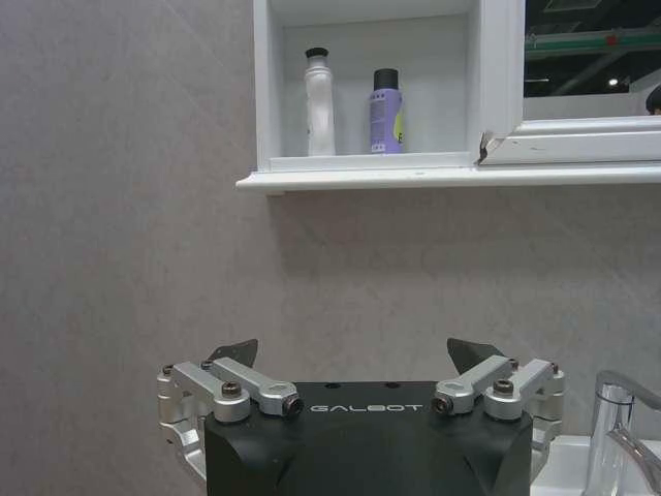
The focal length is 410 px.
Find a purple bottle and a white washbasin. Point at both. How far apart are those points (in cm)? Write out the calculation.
Purple bottle: pixel (386, 124), depth ≈ 54.9 cm
White washbasin: pixel (563, 475), depth ≈ 58.0 cm
Offset in the image plane ≈ 56.2 cm
Depth offset = 58.0 - 54.9 = 3.1 cm
Straight-line distance = sqrt(offset in the image plane^2 + depth offset^2) = sqrt(56.2^2 + 3.1^2) = 56.3 cm
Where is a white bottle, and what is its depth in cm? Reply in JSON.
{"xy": [317, 74], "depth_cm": 53.9}
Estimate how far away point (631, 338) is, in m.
0.582
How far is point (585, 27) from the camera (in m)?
0.478
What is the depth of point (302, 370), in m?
0.655
